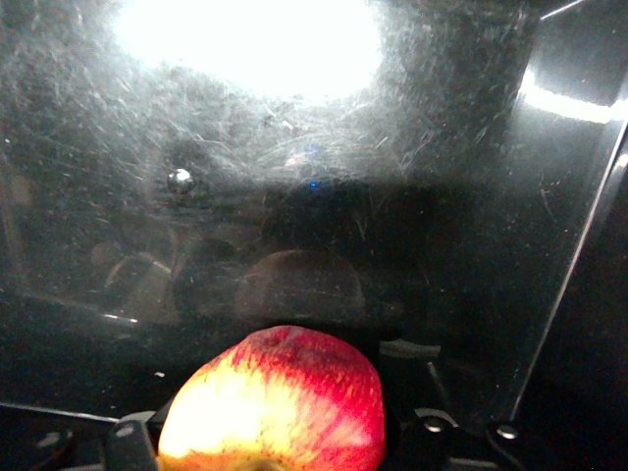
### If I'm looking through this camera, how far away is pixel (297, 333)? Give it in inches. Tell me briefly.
From the viewpoint of this photo, pixel (297, 333) is 5.0 in away.

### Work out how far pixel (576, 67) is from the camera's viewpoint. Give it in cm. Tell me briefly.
Along the camera's viewing axis, pixel (576, 67) is 12.5 cm out.

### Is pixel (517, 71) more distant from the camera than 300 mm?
no

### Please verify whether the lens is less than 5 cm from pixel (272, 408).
no

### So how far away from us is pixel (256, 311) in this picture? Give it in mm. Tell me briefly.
Seen from the camera, pixel (256, 311) lies at a depth of 151 mm.

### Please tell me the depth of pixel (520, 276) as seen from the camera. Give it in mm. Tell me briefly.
In this image, the depth of pixel (520, 276) is roughly 146 mm.

